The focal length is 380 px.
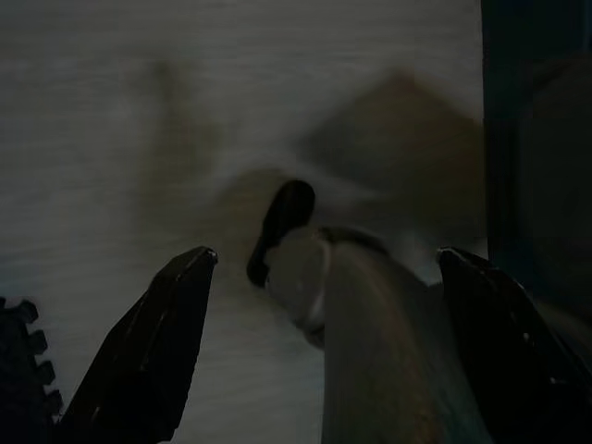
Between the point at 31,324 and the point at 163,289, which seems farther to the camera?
the point at 31,324

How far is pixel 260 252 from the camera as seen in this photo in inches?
24.57

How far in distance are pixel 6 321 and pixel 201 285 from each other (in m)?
0.664

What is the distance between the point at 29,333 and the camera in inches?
23.85

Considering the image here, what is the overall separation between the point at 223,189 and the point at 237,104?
136 mm

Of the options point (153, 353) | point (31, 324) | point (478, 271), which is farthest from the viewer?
point (31, 324)

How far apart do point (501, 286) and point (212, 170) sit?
567 millimetres

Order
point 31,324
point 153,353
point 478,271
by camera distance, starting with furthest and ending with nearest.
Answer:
point 31,324 → point 478,271 → point 153,353

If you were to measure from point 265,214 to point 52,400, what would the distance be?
46.2cm

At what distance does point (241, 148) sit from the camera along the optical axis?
2.011 ft

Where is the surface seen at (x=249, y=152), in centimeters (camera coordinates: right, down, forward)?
(-8.1, -11.2, 61.6)

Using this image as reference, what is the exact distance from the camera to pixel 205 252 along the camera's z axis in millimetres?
104

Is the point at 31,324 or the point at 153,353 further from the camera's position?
the point at 31,324

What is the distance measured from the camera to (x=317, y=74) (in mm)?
617

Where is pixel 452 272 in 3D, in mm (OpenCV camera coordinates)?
(42, 14, 102)

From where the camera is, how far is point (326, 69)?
2.031 ft

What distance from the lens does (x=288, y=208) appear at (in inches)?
24.07

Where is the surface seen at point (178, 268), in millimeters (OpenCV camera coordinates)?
(-29, 11, 91)

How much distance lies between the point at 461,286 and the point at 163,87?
59.5 centimetres

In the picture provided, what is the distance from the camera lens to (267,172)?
0.627m

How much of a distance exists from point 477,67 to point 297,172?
37.0cm

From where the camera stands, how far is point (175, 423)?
81 mm
